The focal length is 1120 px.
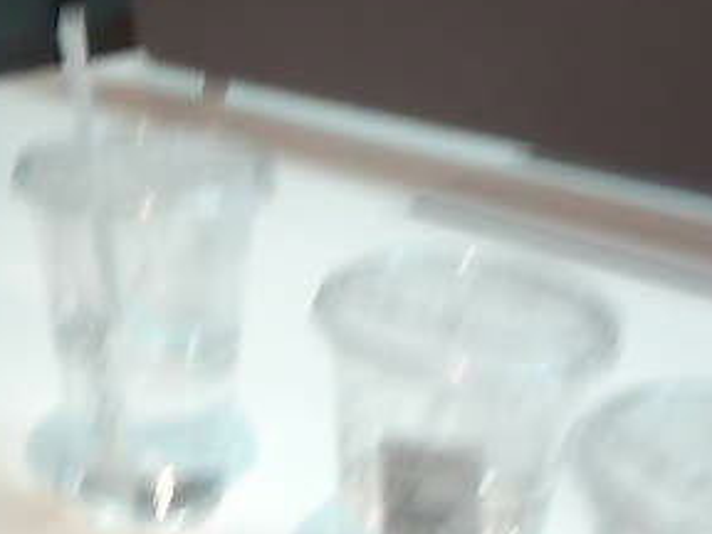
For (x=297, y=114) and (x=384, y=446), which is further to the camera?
(x=297, y=114)

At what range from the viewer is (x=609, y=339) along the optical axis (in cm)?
35.0

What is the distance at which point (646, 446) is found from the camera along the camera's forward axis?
1.052 ft

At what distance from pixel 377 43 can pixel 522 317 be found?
643 mm

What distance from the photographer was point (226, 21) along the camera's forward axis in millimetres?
1061

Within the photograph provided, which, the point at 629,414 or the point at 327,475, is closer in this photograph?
the point at 629,414

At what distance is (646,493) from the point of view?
0.302 metres

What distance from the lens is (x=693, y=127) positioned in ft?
2.755

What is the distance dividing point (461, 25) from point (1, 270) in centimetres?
42.8

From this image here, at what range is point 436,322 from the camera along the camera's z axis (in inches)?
14.12

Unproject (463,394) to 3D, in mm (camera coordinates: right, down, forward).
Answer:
(31, 37, 331)

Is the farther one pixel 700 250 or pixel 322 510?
pixel 700 250

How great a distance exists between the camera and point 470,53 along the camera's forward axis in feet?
3.031

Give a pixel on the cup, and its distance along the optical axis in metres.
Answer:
[137,325], 0.397 metres

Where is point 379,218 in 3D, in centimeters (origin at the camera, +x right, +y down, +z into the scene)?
(1.6, -3.4, 80.9)

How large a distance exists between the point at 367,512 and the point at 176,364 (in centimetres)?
9.2

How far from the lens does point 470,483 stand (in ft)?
1.138

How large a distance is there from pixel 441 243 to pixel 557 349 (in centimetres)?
42.7
